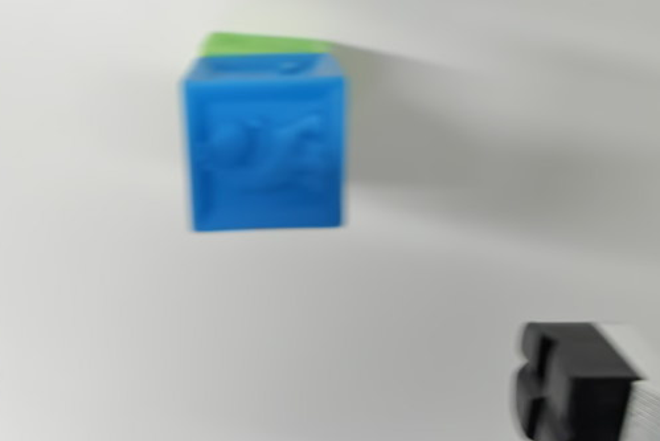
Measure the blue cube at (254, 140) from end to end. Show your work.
Physical size ~ 5.1 cm
Opposite edges: (188, 143), (343, 138)
Size in the image = sqrt((343 - 188)**2 + (143 - 138)**2) = 155 px
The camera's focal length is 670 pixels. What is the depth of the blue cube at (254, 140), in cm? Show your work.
Depth = focal length * physical size / size in the image = 670 * 5.1 / 155 = 22.0 cm
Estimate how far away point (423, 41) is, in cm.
30.7
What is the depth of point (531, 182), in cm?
32.5
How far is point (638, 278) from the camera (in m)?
0.339
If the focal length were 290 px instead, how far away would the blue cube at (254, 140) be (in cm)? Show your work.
Depth = focal length * physical size / size in the image = 290 * 5.1 / 155 = 9.5 cm
